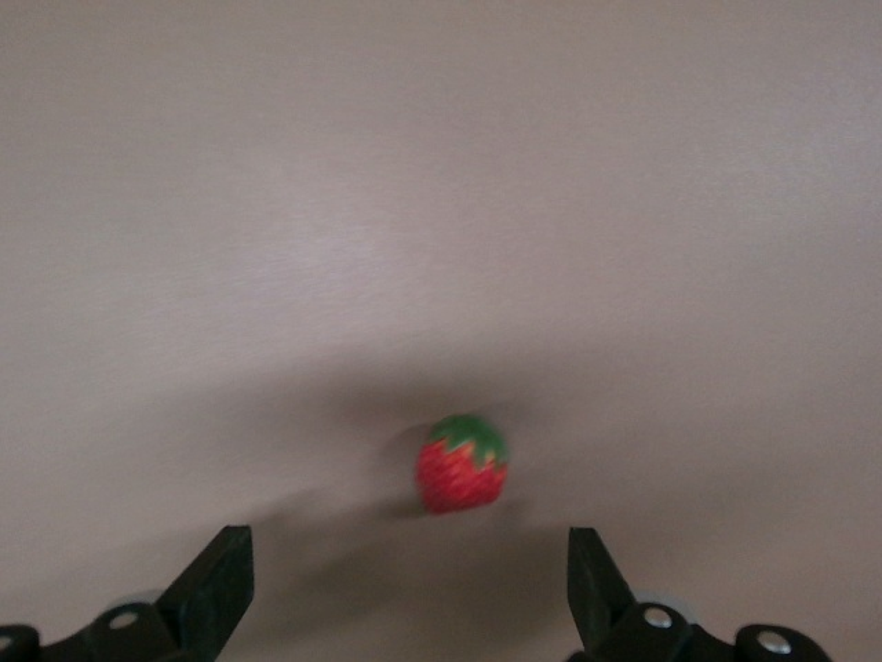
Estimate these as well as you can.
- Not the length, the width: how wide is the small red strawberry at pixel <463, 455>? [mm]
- About 29 millimetres.
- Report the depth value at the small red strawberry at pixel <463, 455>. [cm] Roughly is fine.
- About 16 centimetres.
